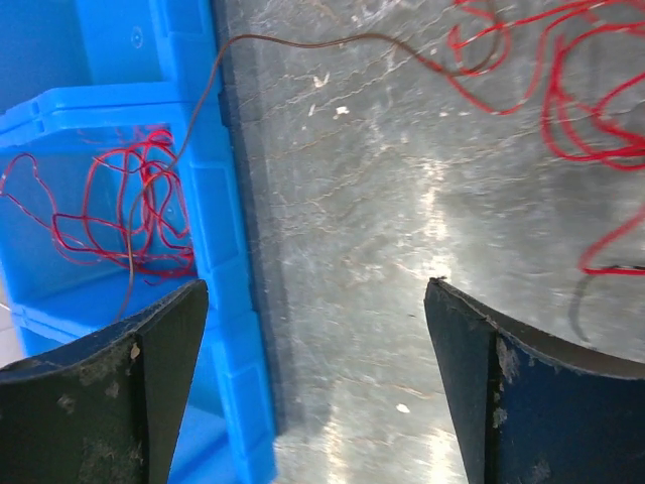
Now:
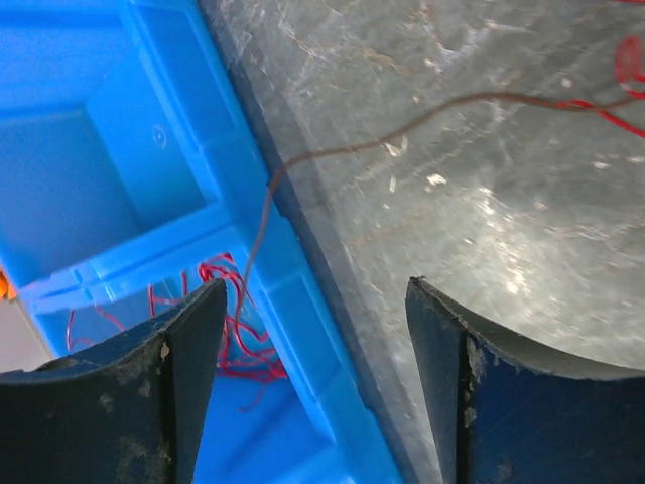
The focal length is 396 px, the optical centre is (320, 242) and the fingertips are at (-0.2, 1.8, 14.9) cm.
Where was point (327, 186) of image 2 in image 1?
[264, 105]
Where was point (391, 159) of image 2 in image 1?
[315, 89]
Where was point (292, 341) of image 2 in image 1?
[203, 218]
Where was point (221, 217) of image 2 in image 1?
[171, 93]
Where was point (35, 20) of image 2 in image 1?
out of view
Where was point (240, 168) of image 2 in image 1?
[197, 64]
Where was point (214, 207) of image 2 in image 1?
[168, 83]
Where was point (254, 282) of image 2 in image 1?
[185, 158]
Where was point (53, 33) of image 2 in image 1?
out of view
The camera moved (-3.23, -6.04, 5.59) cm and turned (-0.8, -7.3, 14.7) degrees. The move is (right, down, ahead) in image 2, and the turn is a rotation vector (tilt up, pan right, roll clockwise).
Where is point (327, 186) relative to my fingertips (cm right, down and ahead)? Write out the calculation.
Same point in image 1: (264, 105)
Lens distortion: small
With the camera's turn undone = (264, 105) rotated by (0.8, 7.3, -14.7) degrees = (281, 113)
Parallax in y = 113 - 186 = -73 px
Pixels from centre = 113 - 242 = -129 px
Depth = (focal length * move down - pixels from centre * move ahead) / parallax = (396 * (-6.04) - (-129) * 5.59) / (-73) = (-2391.84 - (-721.11)) / (-73) = -1670.73 / (-73) = 22.9 cm
Right of the camera = (x - centre x) * depth / focal length = (327 - 320) * 22.9 / 396 = 0.4 cm
Down from the camera = (y - centre y) * depth / focal length = (186 - 242) * 22.9 / 396 = -3.2 cm
Offset = (right, down, depth) - fingertips = (0.4, -3.2, 22.9) - (-0.2, 1.8, 14.9) = (0.6, -5.0, 8.0) cm
If I closed now, would that point be between the fingertips? no
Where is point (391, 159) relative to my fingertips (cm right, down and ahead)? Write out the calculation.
Same point in image 1: (315, 89)
Lens distortion: small
With the camera's turn undone = (315, 89) rotated by (0.8, 7.3, -14.7) degrees = (325, 83)
Parallax in y = 83 - 159 = -76 px
Pixels from centre = 83 - 242 = -159 px
Depth = (focal length * move down - pixels from centre * move ahead) / parallax = (396 * (-6.04) - (-159) * 5.59) / (-76) = (-2391.84 - (-888.81)) / (-76) = -1503.03 / (-76) = 19.8 cm
Right of the camera = (x - centre x) * depth / focal length = (391 - 320) * 19.8 / 396 = 3.5 cm
Down from the camera = (y - centre y) * depth / focal length = (159 - 242) * 19.8 / 396 = -4.2 cm
Offset = (right, down, depth) - fingertips = (3.5, -4.2, 19.8) - (-0.2, 1.8, 14.9) = (3.7, -6.0, 4.9) cm
If I closed now, would that point be between the fingertips? no
